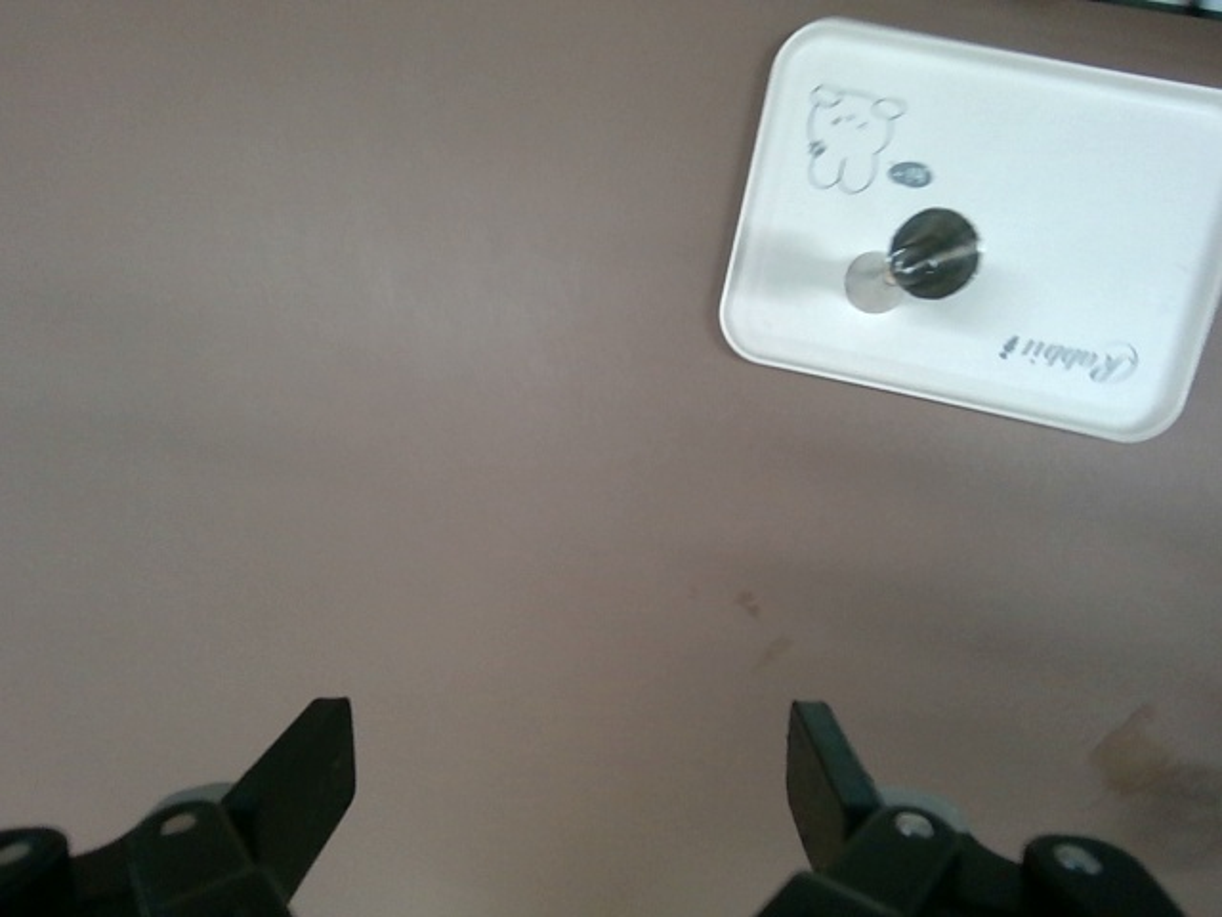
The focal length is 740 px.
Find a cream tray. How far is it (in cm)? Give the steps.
Position in the image: (1070, 153)
Endpoints: (948, 403), (1022, 54)
Span in the image = √((1022 − 948)² + (403 − 54)²) = 357 px
Physical span ≈ 22.5 cm
Depth = focal length × physical span ÷ span in the image = 740 × 22.5 ÷ 357 = 46.6 cm
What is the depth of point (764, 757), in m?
0.54
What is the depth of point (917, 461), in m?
0.51
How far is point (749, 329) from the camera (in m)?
0.50
